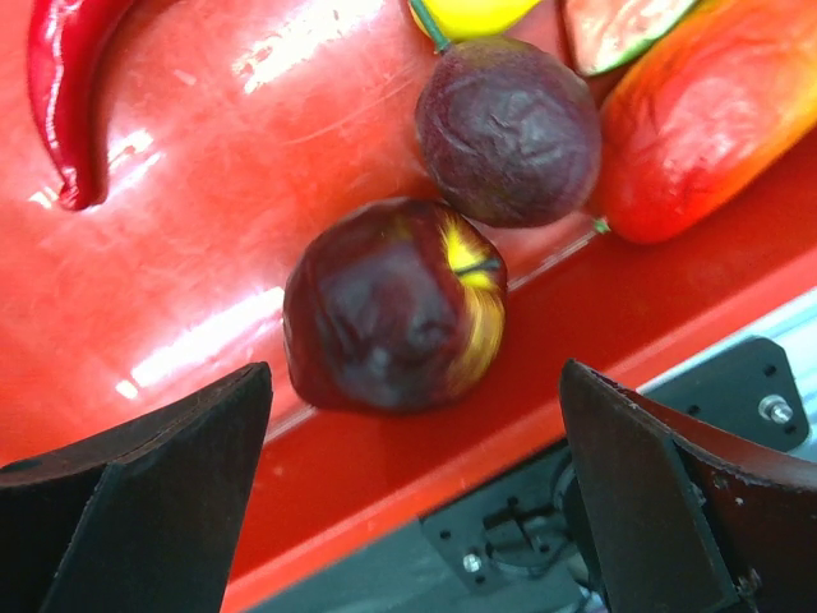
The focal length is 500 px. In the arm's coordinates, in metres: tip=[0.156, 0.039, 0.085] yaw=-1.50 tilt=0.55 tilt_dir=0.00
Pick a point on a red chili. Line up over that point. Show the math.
Red chili: at (70, 90)
Going straight down, the gripper lands at: (414, 374)
Gap right in the picture: about -0.109 m
Gap up in the picture: about 0.083 m
Picture right, in the arm's axes = (cos(yaw), sin(yaw)) = (cos(-1.50), sin(-1.50)) = (0.071, -0.997)
Picture up, in the arm's axes = (-sin(yaw), cos(yaw)) = (0.997, 0.071)
Move = gap right * picture right + gap up * picture up = -0.109 * (0.071, -0.997) + 0.083 * (0.997, 0.071) = (0.075, 0.115) m
Target = tip + move = (0.156, 0.039) + (0.075, 0.115) = (0.231, 0.154) m
Distance to move = sqrt(0.075^2 + 0.115^2) = 0.137 m
Lined up before the move (within 0.02 m)? 0.137 >= 0.02, so no
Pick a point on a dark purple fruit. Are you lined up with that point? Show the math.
Dark purple fruit: at (393, 305)
Going straight down, the gripper lands at: (414, 374)
Gap right in the picture: about -0.005 m
Gap up in the picture: about 0.022 m
Picture right, in the arm's axes = (cos(yaw), sin(yaw)) = (cos(-1.50), sin(-1.50)) = (0.071, -0.997)
Picture up, in the arm's axes = (-sin(yaw), cos(yaw)) = (0.997, 0.071)
Move = gap right * picture right + gap up * picture up = -0.005 * (0.071, -0.997) + 0.022 * (0.997, 0.071) = (0.022, 0.007) m
Target = tip + move = (0.156, 0.039) + (0.022, 0.007) = (0.178, 0.046) m
Distance to move = sqrt(0.022^2 + 0.007^2) = 0.023 m
Lined up (within 0.02 m)? 0.023 >= 0.02, so no
